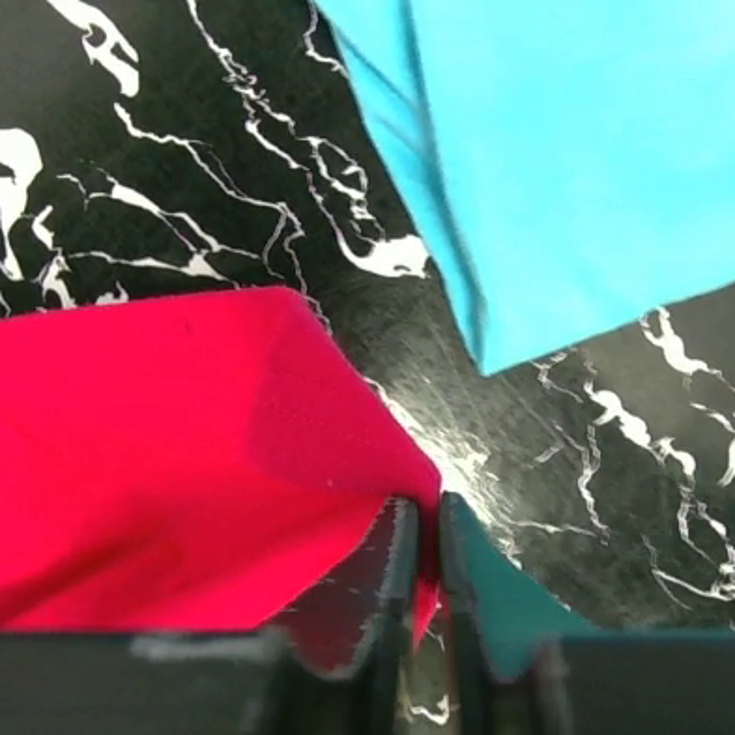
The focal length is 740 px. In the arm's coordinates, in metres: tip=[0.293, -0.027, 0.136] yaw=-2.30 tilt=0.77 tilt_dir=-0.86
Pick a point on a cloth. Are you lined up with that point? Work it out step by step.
Cloth: at (612, 137)
Spot straight below the gripper: (388, 430)
Error right in the picture ≈ 0.073 m
Error up in the picture ≈ 0.100 m
Picture right, in the arm's axes = (cos(yaw), sin(yaw)) = (cos(-2.30), sin(-2.30)) = (-0.666, -0.746)
Picture up, in the arm's axes = (-sin(yaw), cos(yaw)) = (0.746, -0.666)
Move = error right × picture right + error up × picture up = 0.073 × (-0.666, -0.746) + 0.100 × (0.746, -0.666) = (0.026, -0.121) m
Target = tip + move = (0.293, -0.027) + (0.026, -0.121) = (0.319, -0.148) m
Distance to move = √(0.026² + (-0.121)²) = 0.124 m
Lined up (within 0.02 m)? 0.124 ≥ 0.02, so no
